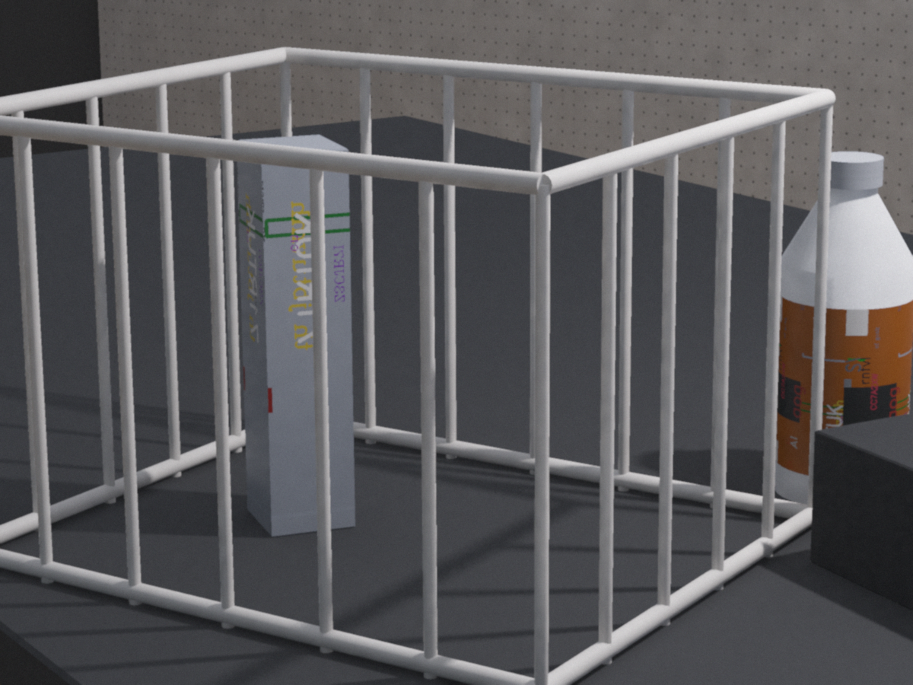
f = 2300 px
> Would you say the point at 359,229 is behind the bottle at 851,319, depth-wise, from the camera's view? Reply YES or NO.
YES
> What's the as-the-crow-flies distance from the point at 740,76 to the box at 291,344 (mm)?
3103 millimeters
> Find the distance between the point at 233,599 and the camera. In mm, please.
954 millimeters
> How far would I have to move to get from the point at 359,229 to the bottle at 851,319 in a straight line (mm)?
731 millimeters
